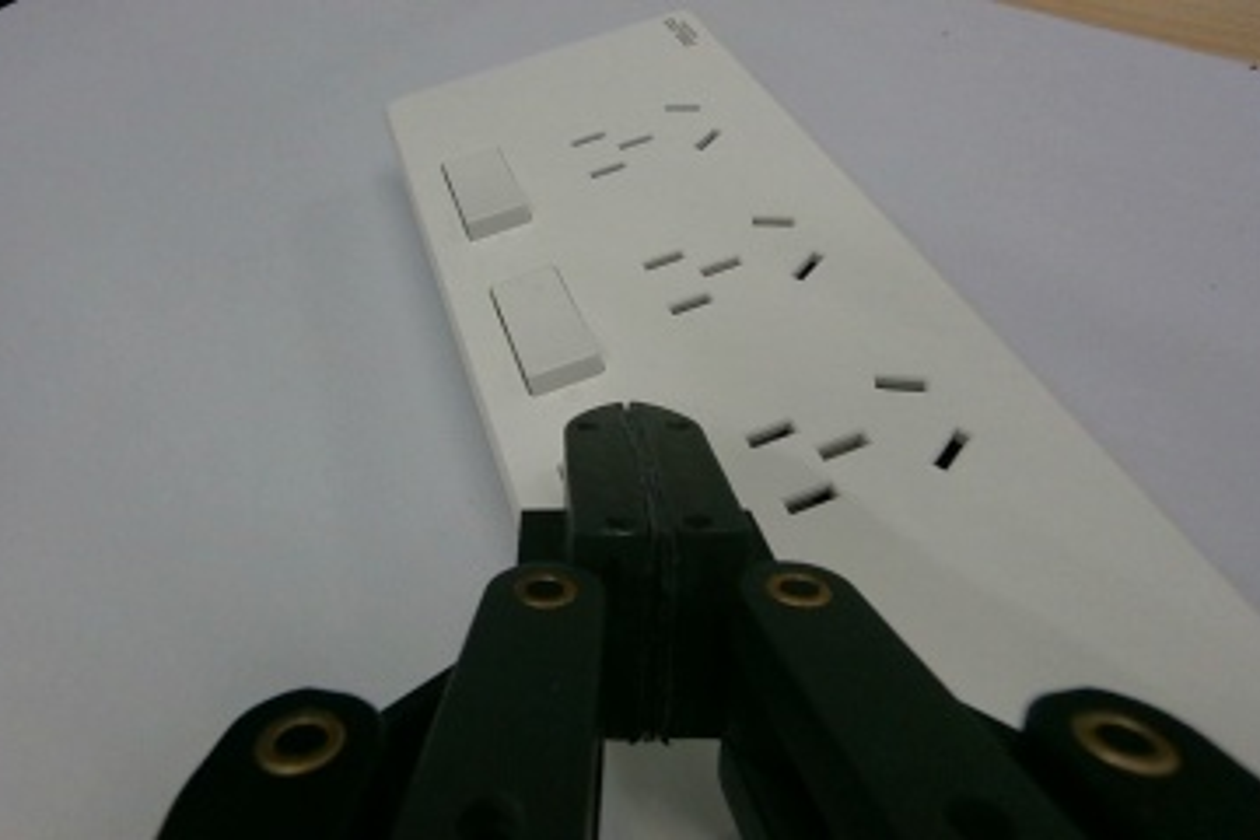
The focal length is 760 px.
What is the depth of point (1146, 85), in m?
0.196
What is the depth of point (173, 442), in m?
0.171
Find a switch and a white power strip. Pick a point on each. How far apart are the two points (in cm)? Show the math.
Switch: at (488, 197), depth ≈ 16.2 cm
White power strip: at (673, 267), depth ≈ 14.5 cm
Difference in the image plane ≈ 4.1 cm
Depth difference = 16.2 - 14.5 = 1.7 cm
Total distance = sqrt(difference in the image plane^2 + depth difference^2) = sqrt(4.1^2 + 1.7^2) = 4.4 cm
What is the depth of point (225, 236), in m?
0.212
